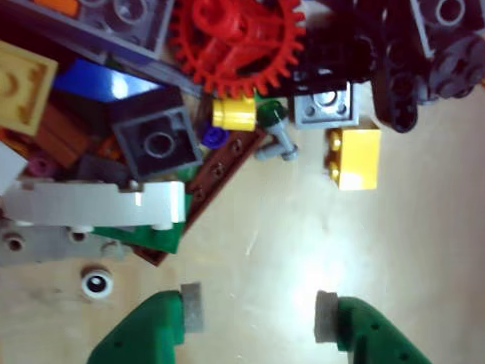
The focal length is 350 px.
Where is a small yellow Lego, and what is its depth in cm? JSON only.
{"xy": [354, 148], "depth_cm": 11.3}
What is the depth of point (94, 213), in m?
0.087
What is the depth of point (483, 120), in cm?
12.0
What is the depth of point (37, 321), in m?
0.123
